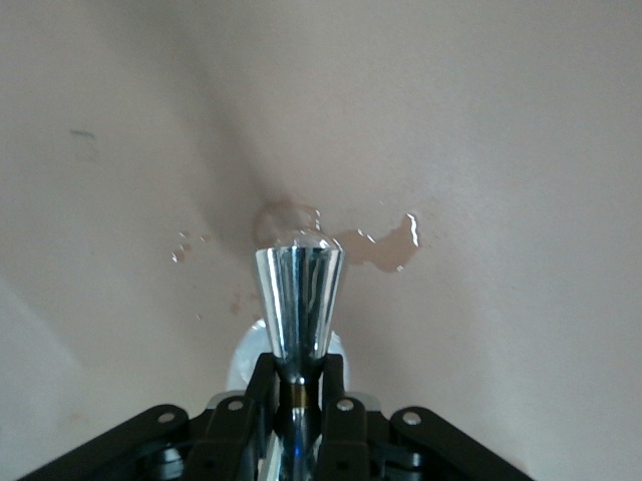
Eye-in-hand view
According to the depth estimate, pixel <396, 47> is twenty-eight centimetres from the camera.
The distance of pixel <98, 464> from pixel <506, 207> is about thirty-four centimetres.
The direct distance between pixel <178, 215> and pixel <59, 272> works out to fifteen centimetres.
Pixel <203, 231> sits thirty-six centimetres from the camera.
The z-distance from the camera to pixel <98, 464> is nine centimetres.
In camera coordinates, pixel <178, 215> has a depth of thirty-six centimetres.
